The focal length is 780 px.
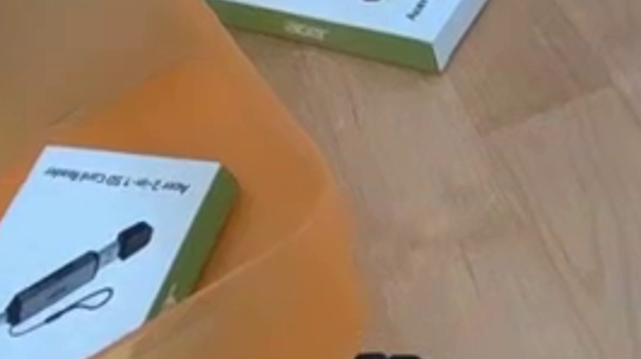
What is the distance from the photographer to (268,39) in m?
0.336

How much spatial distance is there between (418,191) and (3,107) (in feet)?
0.595

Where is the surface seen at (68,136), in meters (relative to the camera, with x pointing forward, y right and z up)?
(0.339, -0.109, 0.018)

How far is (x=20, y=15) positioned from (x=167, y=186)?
0.097 meters

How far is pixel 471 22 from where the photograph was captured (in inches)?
11.82

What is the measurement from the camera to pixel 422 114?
0.284 metres

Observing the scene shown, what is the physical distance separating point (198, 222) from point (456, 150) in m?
0.091

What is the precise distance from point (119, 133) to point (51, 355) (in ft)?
0.368

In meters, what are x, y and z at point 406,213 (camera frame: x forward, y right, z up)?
(0.259, 0.028, -0.012)

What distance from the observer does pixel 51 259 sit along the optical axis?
10.71 inches

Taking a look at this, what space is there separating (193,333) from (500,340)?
0.293 feet

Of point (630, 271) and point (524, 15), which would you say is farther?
point (524, 15)

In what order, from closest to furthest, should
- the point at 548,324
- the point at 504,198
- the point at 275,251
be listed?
1. the point at 275,251
2. the point at 548,324
3. the point at 504,198

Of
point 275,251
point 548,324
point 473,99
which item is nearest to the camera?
point 275,251

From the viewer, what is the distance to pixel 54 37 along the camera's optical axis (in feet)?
1.048

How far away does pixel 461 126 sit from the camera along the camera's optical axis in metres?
0.275

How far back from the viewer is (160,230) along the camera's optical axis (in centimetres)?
26.5

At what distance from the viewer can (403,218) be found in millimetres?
258

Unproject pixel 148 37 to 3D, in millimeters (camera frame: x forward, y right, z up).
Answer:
(333, -73, 59)

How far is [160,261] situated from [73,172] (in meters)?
0.065

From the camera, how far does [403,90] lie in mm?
294

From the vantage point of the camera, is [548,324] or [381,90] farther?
[381,90]
